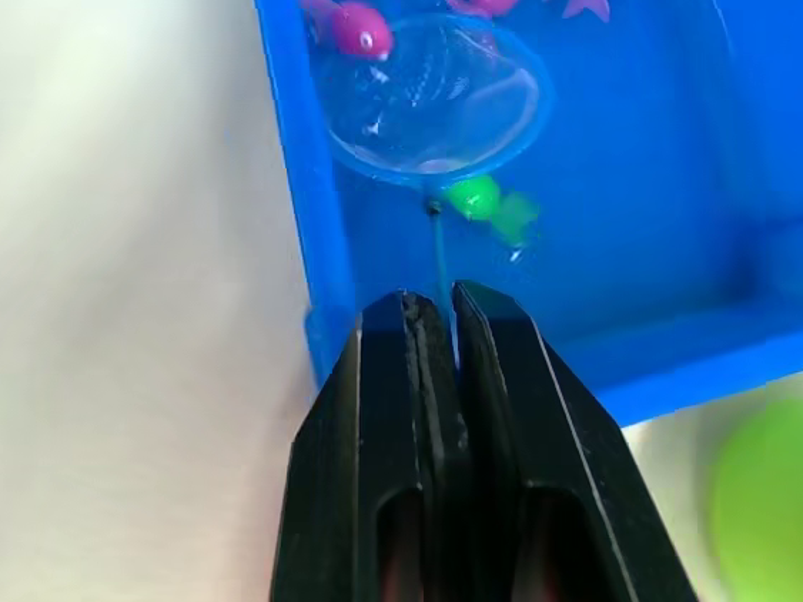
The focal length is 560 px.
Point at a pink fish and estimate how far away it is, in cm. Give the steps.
Pixel: (360, 27)
Edges: (341, 51), (350, 0)
Span in the image = √((350 − 341)² + (51 − 0)²) = 52 px
Real span ≈ 1.7 cm
Depth = focal length × real span ÷ span in the image = 560 × 1.7 ÷ 52 = 18.3 cm
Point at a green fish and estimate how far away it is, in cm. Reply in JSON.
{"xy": [489, 203], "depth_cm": 18.1}
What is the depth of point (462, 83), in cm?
18.0
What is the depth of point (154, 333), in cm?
18.0
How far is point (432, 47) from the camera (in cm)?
18.2
